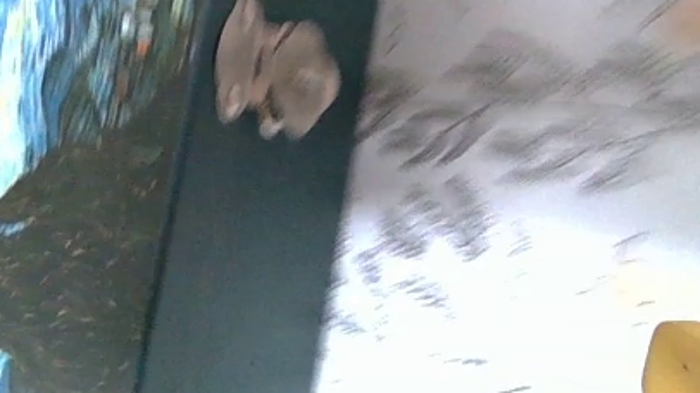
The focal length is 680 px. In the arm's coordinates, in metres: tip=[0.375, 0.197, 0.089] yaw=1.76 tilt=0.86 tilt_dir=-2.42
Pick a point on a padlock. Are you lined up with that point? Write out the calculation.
Padlock: at (275, 83)
Where the gripper would land if it went straight down: (469, 329)
Error right in the image: about -0.021 m
Error up in the image: about 0.050 m
Image right, in the arm's axes = (cos(yaw), sin(yaw)) = (cos(1.76), sin(1.76)) = (-0.188, 0.982)
Image up, in the arm's axes = (-sin(yaw), cos(yaw)) = (-0.982, -0.188)
Move = error right * image right + error up * image up = -0.021 * (-0.188, 0.982) + 0.050 * (-0.982, -0.188) = (-0.045, -0.030) m
Target = tip + move = (0.375, 0.197) + (-0.045, -0.030) = (0.330, 0.167) m
Distance to move = sqrt((-0.045)^2 + (-0.030)^2) = 0.054 m
Lined up (within 0.02 m)? 0.054 >= 0.02, so no
